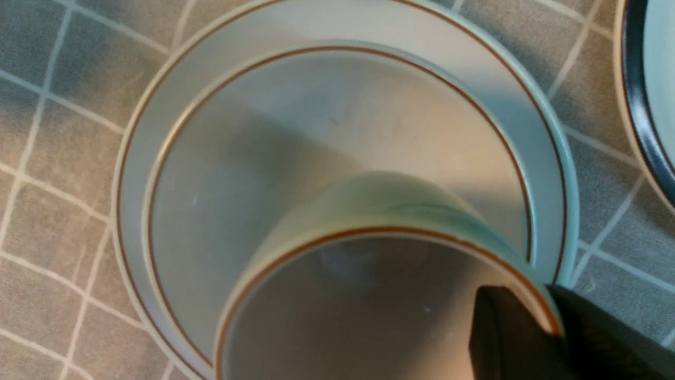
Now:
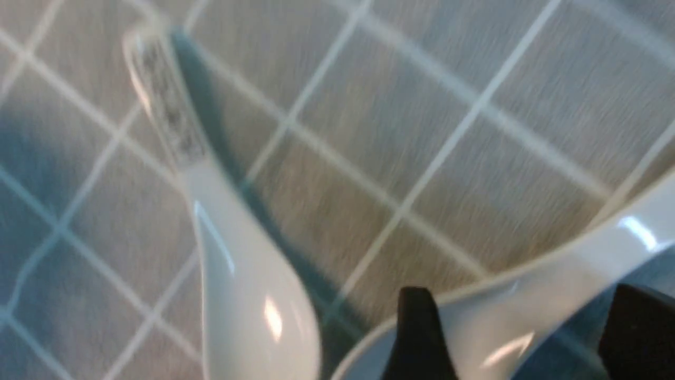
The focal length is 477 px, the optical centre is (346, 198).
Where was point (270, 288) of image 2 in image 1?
out of view
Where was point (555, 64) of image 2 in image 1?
out of view
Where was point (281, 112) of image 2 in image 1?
out of view
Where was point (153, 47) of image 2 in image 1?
out of view
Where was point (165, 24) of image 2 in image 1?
out of view
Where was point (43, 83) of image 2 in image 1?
out of view
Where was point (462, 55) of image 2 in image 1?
out of view
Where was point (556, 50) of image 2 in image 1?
out of view
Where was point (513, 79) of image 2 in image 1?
out of view
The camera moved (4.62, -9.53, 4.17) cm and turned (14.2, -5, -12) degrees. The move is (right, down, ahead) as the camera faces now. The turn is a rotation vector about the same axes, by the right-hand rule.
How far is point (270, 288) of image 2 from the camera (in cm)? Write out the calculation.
Same point in image 1: out of view, so can't triangulate
Depth by eye ≈ 15.7 cm
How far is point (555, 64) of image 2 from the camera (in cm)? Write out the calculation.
Same point in image 1: out of view, so can't triangulate
Depth by eye ≈ 14.4 cm
